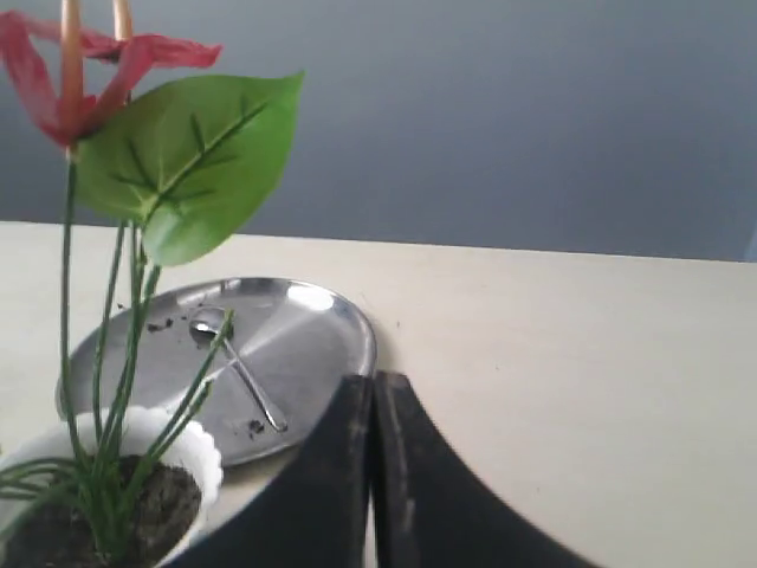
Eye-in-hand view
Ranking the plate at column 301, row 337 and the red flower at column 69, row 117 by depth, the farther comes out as the plate.
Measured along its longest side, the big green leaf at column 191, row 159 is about 0.10 m.
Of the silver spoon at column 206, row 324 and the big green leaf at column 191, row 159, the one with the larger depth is the silver spoon.
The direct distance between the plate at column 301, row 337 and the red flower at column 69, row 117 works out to 0.35 m.
